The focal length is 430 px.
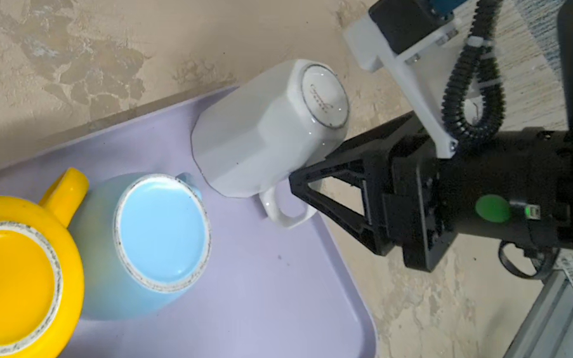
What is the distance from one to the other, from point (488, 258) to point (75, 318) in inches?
22.54

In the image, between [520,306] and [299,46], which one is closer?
[299,46]

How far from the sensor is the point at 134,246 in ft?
0.65

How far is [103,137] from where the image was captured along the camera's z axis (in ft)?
1.01

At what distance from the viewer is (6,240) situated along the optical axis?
0.16 meters

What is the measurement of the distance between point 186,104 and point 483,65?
20.9cm

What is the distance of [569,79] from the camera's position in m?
0.22

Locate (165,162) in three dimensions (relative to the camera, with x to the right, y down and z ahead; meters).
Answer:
(-0.100, -0.013, 0.343)

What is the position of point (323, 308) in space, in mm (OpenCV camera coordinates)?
(27, 109, 420)

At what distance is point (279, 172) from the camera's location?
1.120 feet

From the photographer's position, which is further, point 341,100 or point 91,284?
point 341,100

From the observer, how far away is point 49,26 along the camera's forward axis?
30.2cm

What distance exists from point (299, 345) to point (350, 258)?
11.1 centimetres

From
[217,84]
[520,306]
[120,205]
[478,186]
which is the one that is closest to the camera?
[120,205]

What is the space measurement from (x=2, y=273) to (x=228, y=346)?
0.700 ft

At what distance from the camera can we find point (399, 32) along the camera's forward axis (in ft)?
0.87

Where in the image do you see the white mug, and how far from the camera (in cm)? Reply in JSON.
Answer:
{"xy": [261, 134], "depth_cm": 32.0}

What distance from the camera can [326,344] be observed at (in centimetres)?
41.1
